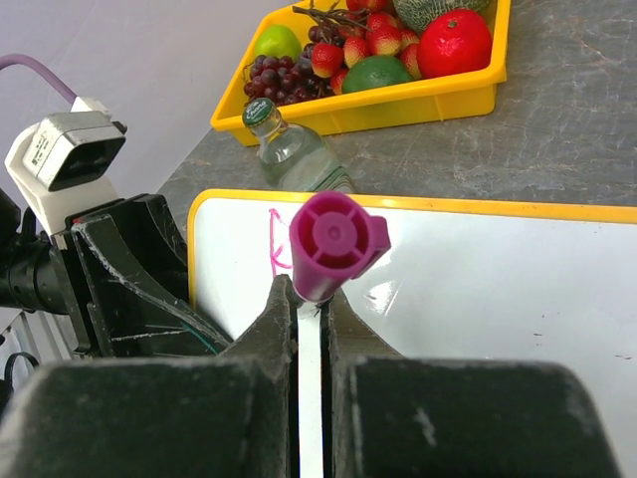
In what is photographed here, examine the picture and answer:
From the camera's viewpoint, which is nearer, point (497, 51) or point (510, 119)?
point (497, 51)

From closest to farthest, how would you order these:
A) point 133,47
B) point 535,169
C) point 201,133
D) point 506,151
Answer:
1. point 535,169
2. point 506,151
3. point 133,47
4. point 201,133

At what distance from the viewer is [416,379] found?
0.034 metres

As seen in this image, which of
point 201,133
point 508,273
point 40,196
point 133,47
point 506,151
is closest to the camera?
point 508,273

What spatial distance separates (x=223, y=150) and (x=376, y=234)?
0.573 meters

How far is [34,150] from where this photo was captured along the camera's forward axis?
0.698 ft

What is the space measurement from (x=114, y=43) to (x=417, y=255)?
612mm

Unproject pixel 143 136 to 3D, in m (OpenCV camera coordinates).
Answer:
(-0.294, -0.174, 0.657)

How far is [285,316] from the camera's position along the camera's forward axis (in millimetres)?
106

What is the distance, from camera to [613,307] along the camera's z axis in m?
0.133

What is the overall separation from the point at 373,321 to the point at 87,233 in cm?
16.6

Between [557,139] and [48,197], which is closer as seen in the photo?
[48,197]

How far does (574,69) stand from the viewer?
0.384m

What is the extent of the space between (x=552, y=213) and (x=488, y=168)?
252 millimetres

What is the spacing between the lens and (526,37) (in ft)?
1.422

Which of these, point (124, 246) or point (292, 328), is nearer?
point (292, 328)

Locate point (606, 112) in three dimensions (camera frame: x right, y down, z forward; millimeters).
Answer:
(261, -115, 346)

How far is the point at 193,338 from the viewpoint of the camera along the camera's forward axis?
246mm

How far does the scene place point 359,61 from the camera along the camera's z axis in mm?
447

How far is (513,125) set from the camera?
0.384m

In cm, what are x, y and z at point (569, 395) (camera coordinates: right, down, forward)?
(2.2, 1.4, 3.4)

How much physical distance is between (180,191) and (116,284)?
0.382 m

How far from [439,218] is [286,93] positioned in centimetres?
41.0
